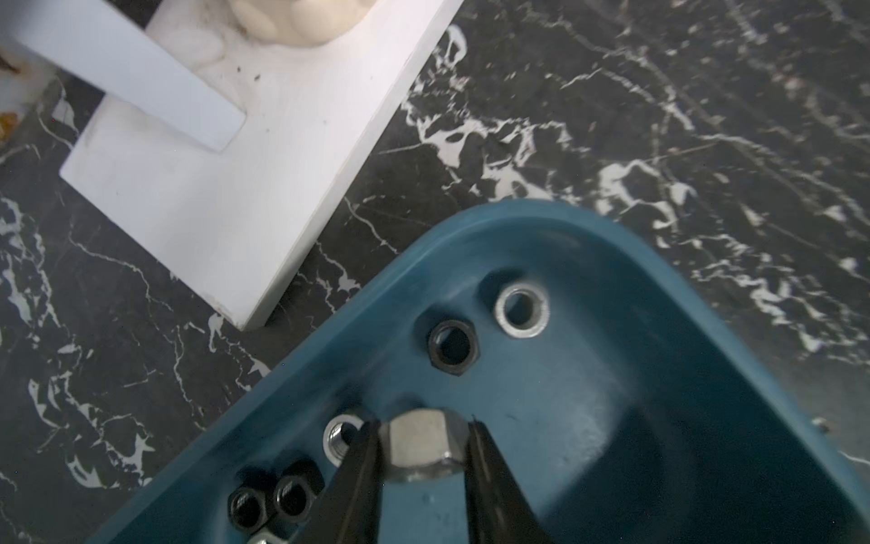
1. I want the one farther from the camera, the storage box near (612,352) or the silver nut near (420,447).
storage box
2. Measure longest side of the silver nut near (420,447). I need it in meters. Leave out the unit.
0.023
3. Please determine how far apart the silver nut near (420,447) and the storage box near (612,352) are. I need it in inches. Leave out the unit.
4.3
